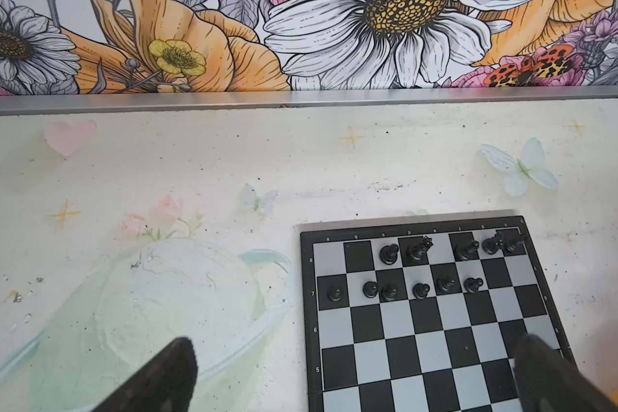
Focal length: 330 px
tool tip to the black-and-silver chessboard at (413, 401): 269 millimetres
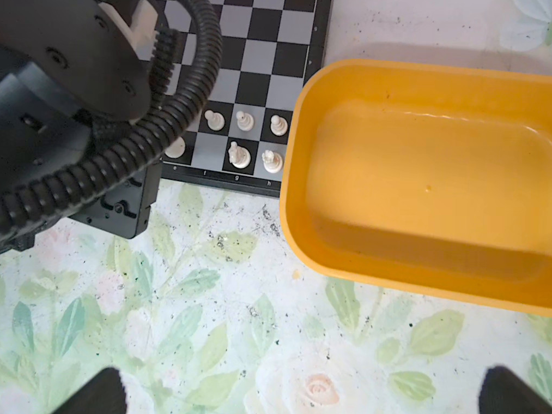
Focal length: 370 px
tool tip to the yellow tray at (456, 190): 280 millimetres
